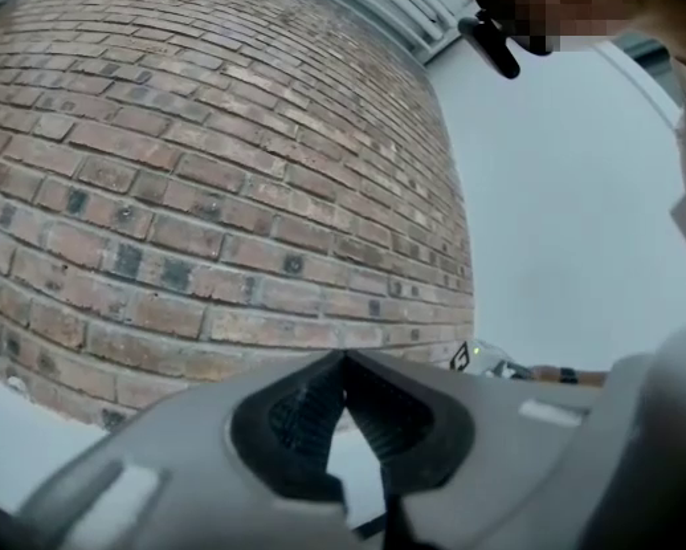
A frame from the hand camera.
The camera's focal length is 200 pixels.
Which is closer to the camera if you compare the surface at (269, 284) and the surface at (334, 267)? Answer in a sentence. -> The surface at (269, 284) and the surface at (334, 267) differ in depth, and the closer of them is the surface at (269, 284).
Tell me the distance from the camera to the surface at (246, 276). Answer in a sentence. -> The photo places the surface at (246, 276) at a depth of 11.2in.
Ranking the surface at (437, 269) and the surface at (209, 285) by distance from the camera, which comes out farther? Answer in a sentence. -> Of the surface at (437, 269) and the surface at (209, 285), the one farther from the camera is the surface at (437, 269).
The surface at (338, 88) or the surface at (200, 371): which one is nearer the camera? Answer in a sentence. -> Between the surface at (338, 88) and the surface at (200, 371), the one that comes first in depth is the surface at (200, 371).
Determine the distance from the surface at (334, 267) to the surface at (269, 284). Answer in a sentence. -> In the real scene, the surface at (334, 267) and the surface at (269, 284) are separated by 5.0in, point to point.
